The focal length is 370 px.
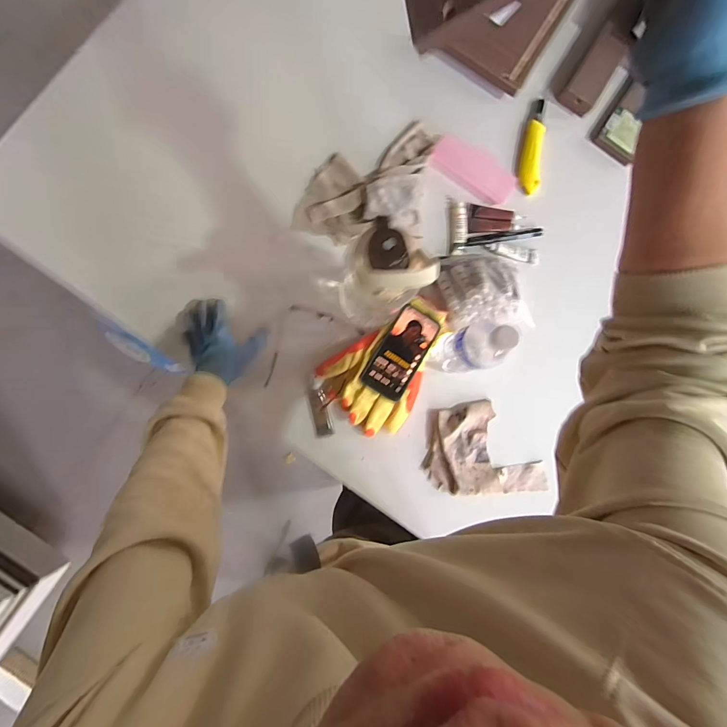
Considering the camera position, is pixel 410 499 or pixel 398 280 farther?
pixel 410 499

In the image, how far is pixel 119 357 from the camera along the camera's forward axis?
1.40m

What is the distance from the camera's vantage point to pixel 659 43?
0.24m

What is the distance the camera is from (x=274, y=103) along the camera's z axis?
609mm

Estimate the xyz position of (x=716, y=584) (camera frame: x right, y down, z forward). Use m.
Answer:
(0.168, 0.106, 0.177)

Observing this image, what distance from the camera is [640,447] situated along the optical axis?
25.6 centimetres

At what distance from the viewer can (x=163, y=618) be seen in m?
0.33

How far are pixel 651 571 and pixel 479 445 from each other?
47.2 centimetres

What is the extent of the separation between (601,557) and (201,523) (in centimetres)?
36.6

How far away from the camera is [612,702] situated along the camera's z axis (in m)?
0.15

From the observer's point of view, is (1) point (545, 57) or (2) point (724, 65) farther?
(1) point (545, 57)

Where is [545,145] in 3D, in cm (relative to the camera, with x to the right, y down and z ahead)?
(38.0, -45.5, 77.2)

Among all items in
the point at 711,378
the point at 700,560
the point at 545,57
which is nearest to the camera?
the point at 700,560

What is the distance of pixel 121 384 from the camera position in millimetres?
1412

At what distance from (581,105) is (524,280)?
327 millimetres

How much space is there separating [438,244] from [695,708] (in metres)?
0.68

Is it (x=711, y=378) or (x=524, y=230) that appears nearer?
(x=711, y=378)

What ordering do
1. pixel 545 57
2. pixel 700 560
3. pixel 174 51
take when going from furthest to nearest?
pixel 545 57, pixel 174 51, pixel 700 560

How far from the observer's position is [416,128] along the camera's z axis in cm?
67.5

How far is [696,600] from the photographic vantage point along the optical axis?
173mm

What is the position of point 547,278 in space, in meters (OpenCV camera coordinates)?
(0.422, -0.196, 0.850)

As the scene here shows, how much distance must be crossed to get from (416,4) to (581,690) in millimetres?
443

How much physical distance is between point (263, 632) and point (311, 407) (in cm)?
40.3
